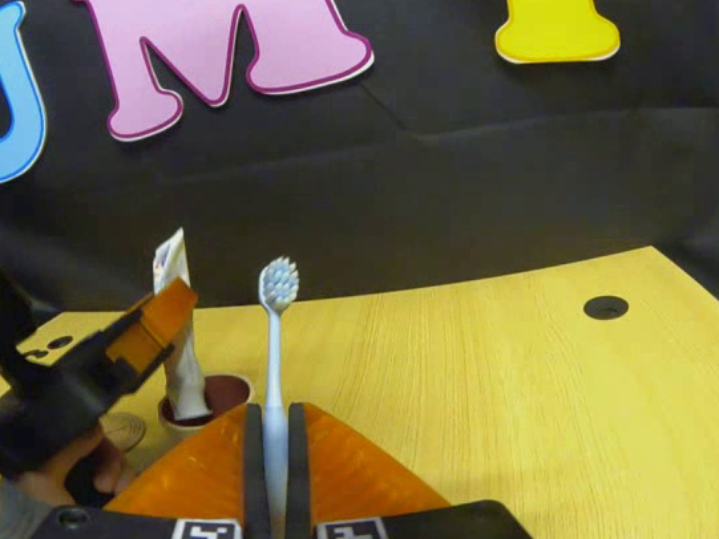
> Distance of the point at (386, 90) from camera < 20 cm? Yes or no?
no
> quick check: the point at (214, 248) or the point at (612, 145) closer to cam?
the point at (612, 145)
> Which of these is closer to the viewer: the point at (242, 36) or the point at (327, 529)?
The point at (327, 529).
